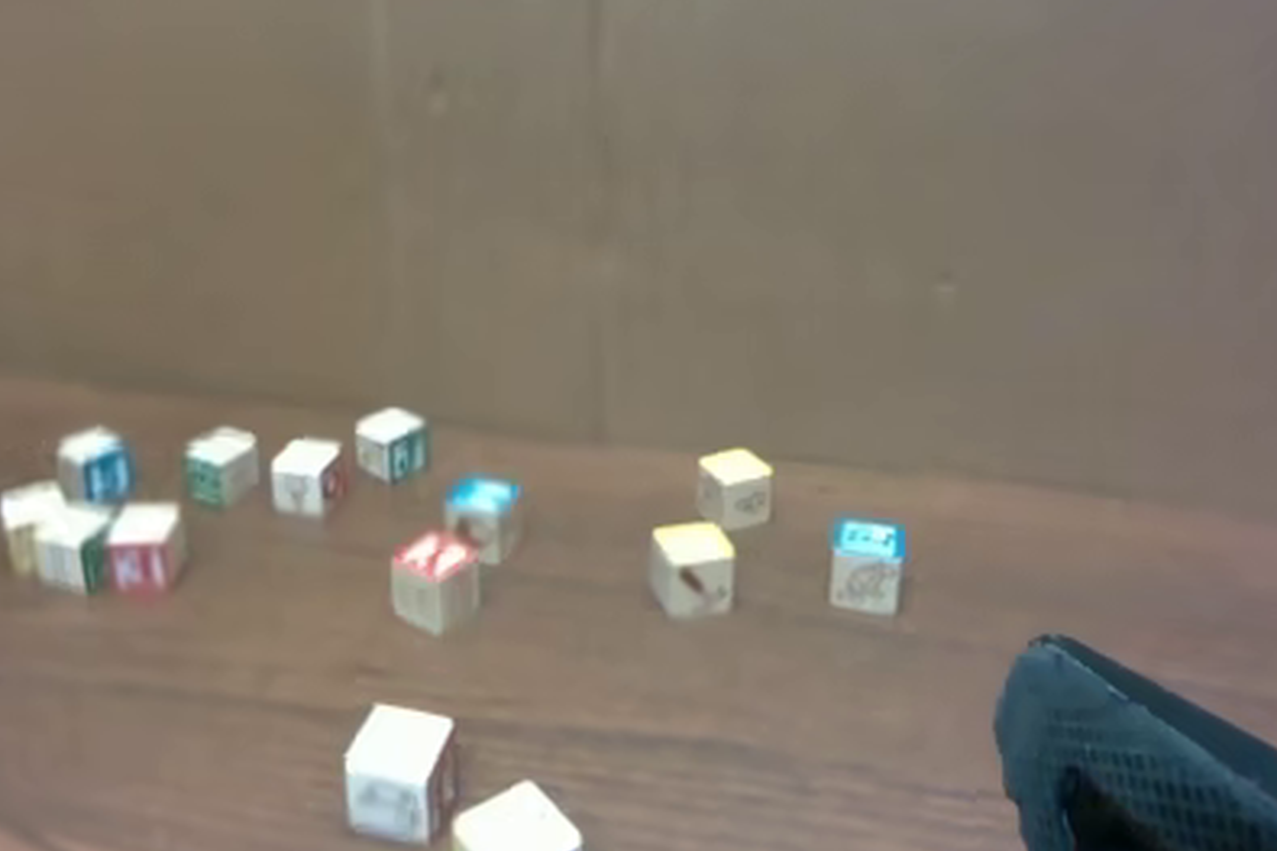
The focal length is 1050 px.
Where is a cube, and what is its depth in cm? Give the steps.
Position in the image: (399, 755)
Opposite edges: (343, 763), (454, 785)
Size in pixels = √((454 - 343)² + (785 - 763)²) = 113 px
Physical size ≈ 4.0 cm
Distance = focal length · physical size / size in pixels = 1050 · 4.0 / 113 = 37.2 cm
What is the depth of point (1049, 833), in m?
0.09
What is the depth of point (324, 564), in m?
0.54
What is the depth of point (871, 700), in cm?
42.4
